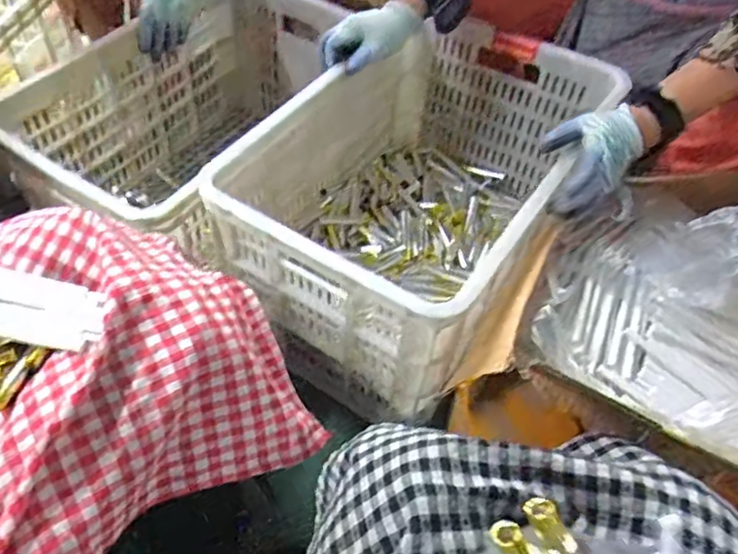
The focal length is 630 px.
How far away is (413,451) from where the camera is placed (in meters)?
0.46

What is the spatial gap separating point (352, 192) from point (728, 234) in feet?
1.70

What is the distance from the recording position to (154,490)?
52.3cm

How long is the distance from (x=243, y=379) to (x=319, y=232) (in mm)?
434

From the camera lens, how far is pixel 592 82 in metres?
0.93

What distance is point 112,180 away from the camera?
42.70 inches

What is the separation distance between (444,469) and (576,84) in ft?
2.30

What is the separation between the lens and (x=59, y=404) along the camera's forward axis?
46.5 centimetres

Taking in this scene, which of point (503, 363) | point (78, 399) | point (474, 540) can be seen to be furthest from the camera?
point (503, 363)

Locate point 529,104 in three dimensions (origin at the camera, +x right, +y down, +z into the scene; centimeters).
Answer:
(24.5, -26.6, 102.1)

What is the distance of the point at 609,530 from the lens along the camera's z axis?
1.390 ft

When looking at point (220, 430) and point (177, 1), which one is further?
point (177, 1)

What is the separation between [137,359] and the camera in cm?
50.1

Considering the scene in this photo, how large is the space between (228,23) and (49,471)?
2.902 ft

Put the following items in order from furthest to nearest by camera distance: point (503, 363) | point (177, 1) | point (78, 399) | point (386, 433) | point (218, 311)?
1. point (177, 1)
2. point (503, 363)
3. point (218, 311)
4. point (386, 433)
5. point (78, 399)

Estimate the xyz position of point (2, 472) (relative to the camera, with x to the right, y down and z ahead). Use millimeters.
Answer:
(-272, 145, 436)

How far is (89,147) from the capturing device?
100.8 cm

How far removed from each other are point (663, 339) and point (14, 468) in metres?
0.67

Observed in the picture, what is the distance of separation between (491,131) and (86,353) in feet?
2.61

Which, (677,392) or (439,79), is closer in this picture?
(677,392)

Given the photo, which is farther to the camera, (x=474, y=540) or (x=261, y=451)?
(x=261, y=451)

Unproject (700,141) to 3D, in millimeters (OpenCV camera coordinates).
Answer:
(433, -177, 882)

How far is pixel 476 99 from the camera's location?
3.501ft
